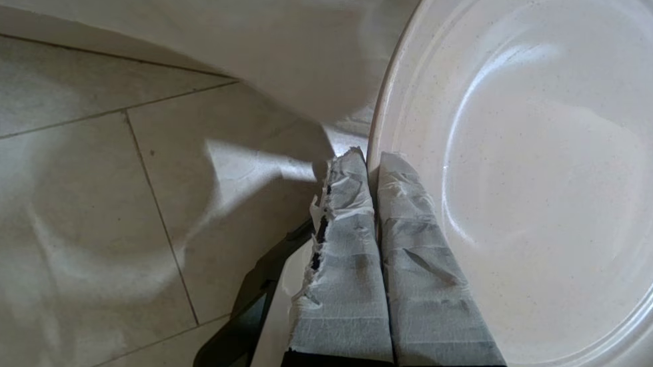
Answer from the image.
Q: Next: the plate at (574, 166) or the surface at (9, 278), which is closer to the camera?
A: The plate at (574, 166)
